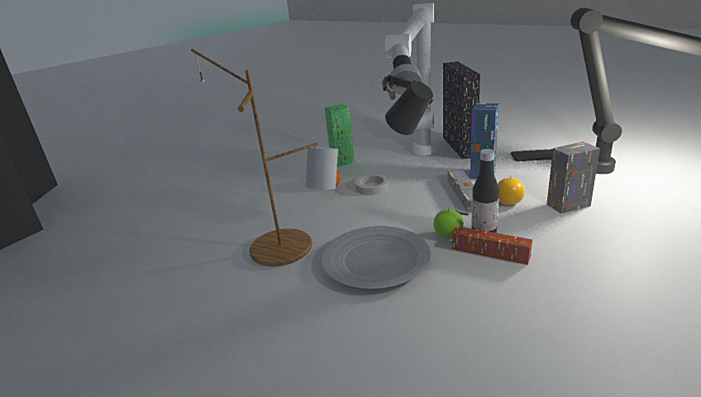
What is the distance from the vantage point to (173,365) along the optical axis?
87.2cm

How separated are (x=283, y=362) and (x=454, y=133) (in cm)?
106.5

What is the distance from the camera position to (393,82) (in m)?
1.186

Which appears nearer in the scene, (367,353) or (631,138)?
(367,353)

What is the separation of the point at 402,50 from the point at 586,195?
618 mm

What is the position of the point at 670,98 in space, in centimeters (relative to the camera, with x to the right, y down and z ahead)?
(133.3, -41.5, 194.2)

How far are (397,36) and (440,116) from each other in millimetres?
781

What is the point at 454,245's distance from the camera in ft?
3.645

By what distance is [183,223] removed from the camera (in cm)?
136.6

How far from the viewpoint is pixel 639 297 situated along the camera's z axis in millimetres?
915

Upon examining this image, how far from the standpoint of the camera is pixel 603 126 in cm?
134.1

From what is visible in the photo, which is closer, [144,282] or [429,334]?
[429,334]

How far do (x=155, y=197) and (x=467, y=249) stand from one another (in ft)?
3.399

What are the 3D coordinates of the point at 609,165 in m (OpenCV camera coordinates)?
(0.767, -0.097, 1.378)

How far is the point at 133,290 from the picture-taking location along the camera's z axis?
109.3 centimetres

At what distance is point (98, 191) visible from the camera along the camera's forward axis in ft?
5.378

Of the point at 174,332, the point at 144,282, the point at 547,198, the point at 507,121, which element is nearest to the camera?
the point at 174,332
